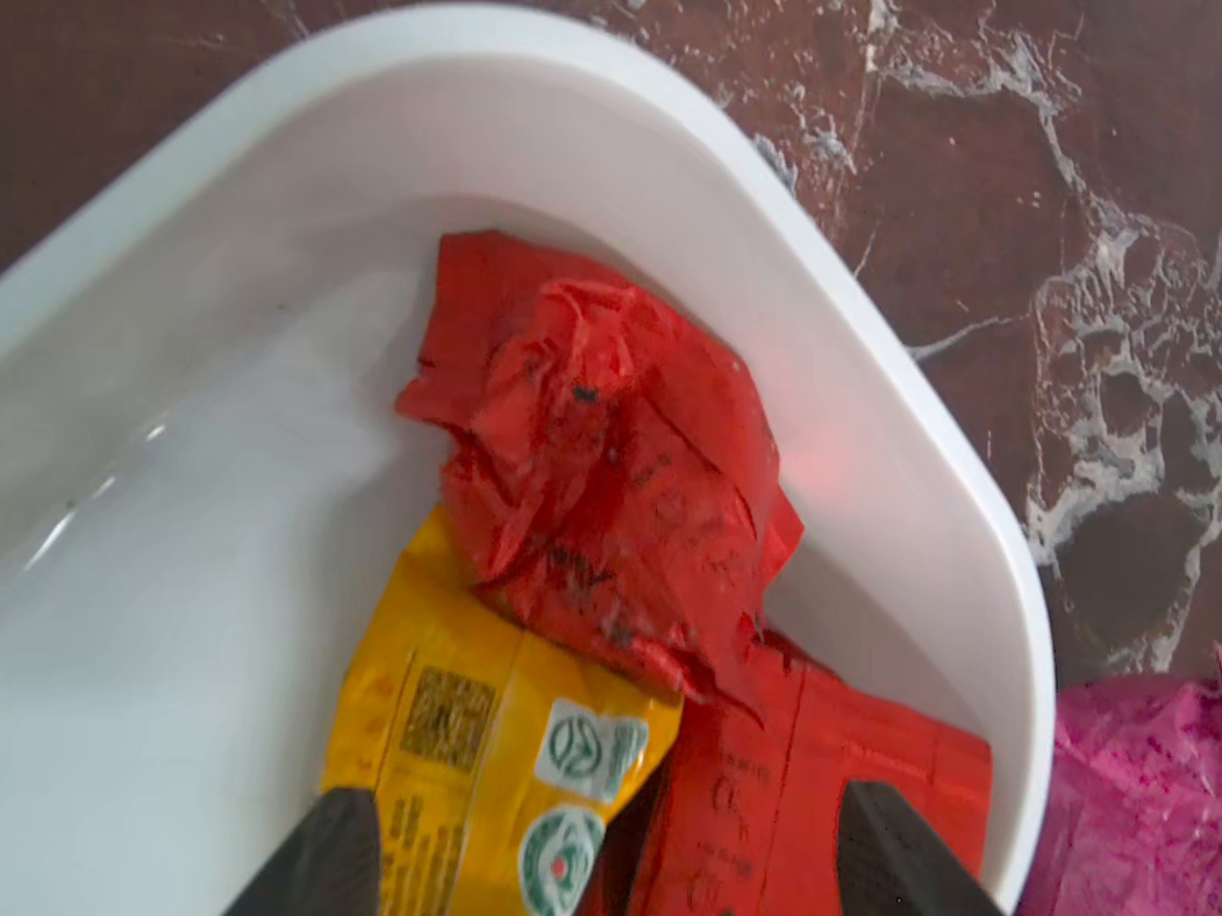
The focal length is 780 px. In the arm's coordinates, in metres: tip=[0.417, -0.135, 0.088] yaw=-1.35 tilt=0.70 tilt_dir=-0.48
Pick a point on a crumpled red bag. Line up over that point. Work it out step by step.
Crumpled red bag: at (605, 453)
Going straight down, the gripper lands at: (522, 737)
Offset right in the picture ≈ 0.019 m
Offset up in the picture ≈ 0.039 m
Picture right, in the arm's axes = (cos(yaw), sin(yaw)) = (cos(-1.35), sin(-1.35)) = (0.219, -0.976)
Picture up, in the arm's axes = (-sin(yaw), cos(yaw)) = (0.976, 0.219)
Move = offset right · picture right + offset up · picture up = 0.019 · (0.219, -0.976) + 0.039 · (0.976, 0.219) = (0.042, -0.010) m
Goal = tip + move = (0.417, -0.135) + (0.042, -0.010) = (0.459, -0.145) m
Distance to move = √(0.042² + (-0.010)²) = 0.043 m
Lined up to begin with (within 0.02 m)? 0.043 ≥ 0.02, so no
